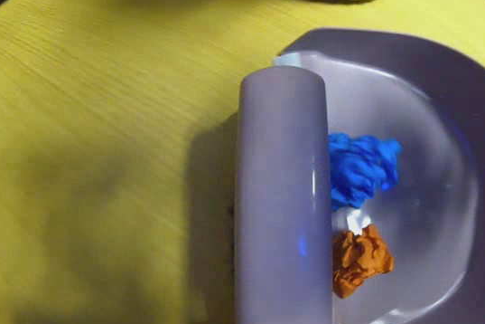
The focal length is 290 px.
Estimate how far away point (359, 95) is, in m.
0.17
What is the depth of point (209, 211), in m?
0.16
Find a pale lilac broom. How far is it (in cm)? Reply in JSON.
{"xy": [284, 209], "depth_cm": 10.9}
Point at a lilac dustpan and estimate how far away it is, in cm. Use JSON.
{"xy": [471, 192], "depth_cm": 17.9}
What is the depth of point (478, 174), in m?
0.18
